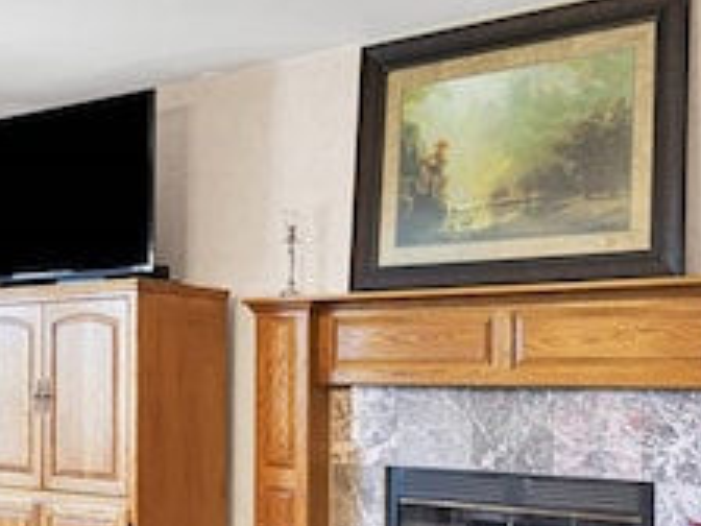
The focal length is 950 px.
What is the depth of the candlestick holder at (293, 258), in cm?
405.9
